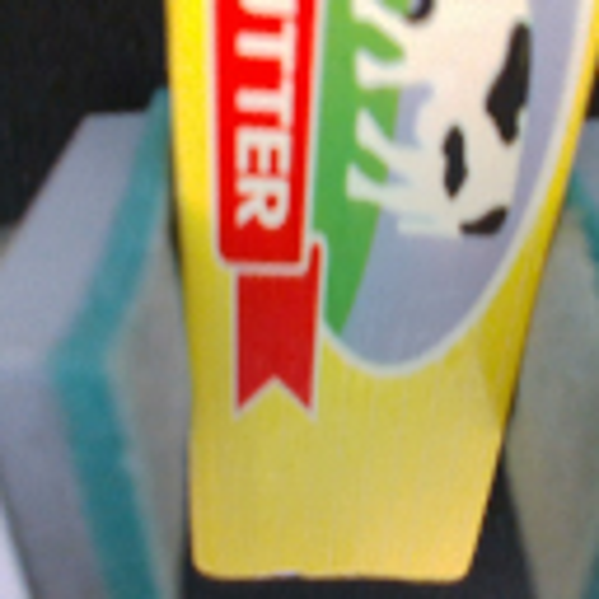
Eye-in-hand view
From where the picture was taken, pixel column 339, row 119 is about 61 mm away.
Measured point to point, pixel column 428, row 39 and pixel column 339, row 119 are 11 mm apart.
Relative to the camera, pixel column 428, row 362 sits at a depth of 73 mm.
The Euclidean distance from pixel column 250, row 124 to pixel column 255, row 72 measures 4 mm.
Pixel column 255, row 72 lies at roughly 59 mm from the camera.
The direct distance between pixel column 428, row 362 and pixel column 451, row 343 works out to 3 mm.
